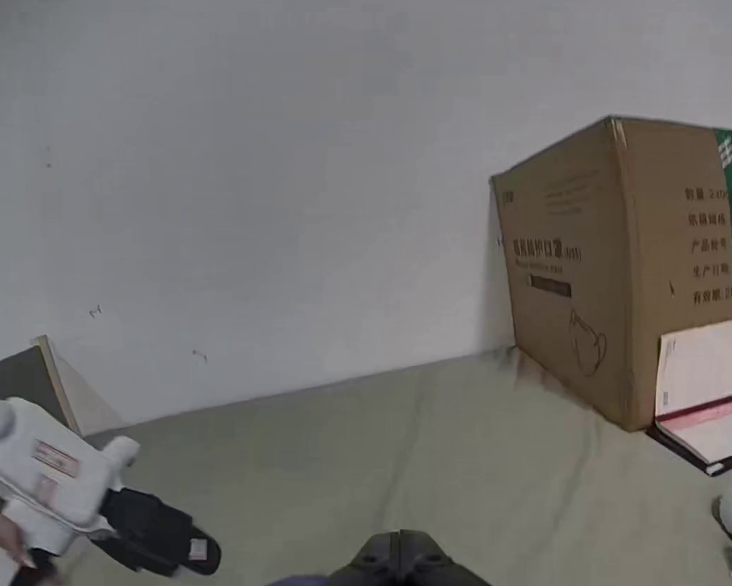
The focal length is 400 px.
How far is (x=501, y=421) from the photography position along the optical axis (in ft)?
2.154

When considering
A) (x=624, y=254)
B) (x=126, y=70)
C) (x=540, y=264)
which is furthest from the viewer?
(x=126, y=70)

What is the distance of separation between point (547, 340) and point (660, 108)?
939mm

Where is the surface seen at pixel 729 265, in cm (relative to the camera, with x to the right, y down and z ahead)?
(59.4, -8.0, 48.0)

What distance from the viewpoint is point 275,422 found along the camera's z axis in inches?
34.95

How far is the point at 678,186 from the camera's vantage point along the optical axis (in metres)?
0.476

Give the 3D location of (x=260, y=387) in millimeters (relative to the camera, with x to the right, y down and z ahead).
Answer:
(-316, 272, 1138)

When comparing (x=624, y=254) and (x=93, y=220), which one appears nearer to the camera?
(x=624, y=254)

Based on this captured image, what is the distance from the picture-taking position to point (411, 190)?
3.562 feet

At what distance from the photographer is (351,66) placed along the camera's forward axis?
41.24 inches

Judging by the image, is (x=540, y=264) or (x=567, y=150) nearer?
(x=567, y=150)

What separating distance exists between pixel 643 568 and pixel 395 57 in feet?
4.087

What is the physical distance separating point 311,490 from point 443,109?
101.3 centimetres

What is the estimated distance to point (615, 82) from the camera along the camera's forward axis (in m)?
1.015

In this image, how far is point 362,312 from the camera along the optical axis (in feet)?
3.665

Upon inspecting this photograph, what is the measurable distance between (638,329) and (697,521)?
297 millimetres

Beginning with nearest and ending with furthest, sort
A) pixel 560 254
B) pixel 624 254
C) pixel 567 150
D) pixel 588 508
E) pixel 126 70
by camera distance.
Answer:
pixel 588 508 → pixel 624 254 → pixel 567 150 → pixel 560 254 → pixel 126 70

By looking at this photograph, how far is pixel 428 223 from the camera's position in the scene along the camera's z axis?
3.591 ft

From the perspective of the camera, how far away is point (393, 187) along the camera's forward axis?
42.71 inches

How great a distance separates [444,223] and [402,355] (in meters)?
0.393

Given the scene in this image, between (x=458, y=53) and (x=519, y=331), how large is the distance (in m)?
0.835

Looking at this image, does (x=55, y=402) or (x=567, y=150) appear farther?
(x=55, y=402)

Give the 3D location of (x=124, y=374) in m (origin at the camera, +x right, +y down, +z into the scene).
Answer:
(-0.791, 0.231, 1.135)
